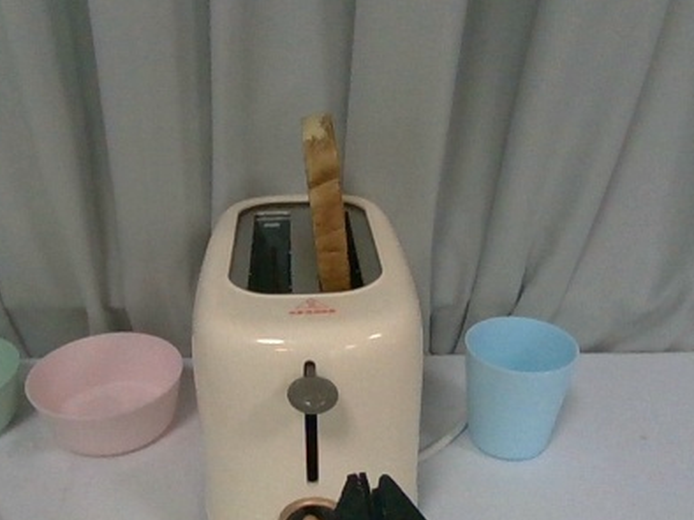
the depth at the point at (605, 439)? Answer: Approximately 525 millimeters.
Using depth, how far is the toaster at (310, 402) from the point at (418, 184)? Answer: Approximately 237 millimeters.
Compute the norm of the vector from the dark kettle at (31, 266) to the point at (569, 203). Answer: Can't see any dark kettle.
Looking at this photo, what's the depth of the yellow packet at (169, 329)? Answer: No yellow packet visible.
